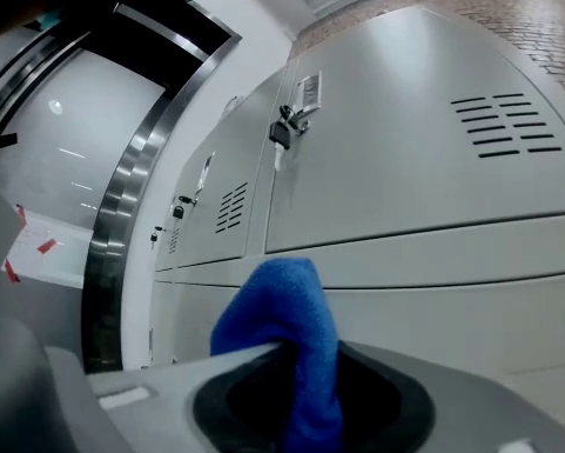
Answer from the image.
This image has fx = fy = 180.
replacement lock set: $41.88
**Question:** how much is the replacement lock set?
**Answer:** The replacement lock set costs $41.88.

**Question:** So how far away from us is the cloth at (288, 319) in this picture in inches? A rough figure will do.
**Answer:** 3in

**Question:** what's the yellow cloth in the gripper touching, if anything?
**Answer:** The cloth is blue, not yellow.

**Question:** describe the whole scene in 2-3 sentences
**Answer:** A wide-angle wrist view shows light grey lockers with vent slots, and keys hanging from some of the locks. A blue cloth is held in the gripper at the bottom. On the left there's a shiny metal frame around a glassy panel, with a few bits of red tape near the edge.

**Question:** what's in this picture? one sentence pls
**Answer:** A gripper holds a blue cloth in front of a row of light grey metal lockers.

**Question:** Give an estimate of the distance between the spot at (159, 344) and the cloth at (288, 319). In inches, please. A rough figure will do.
**Answer:** 20in

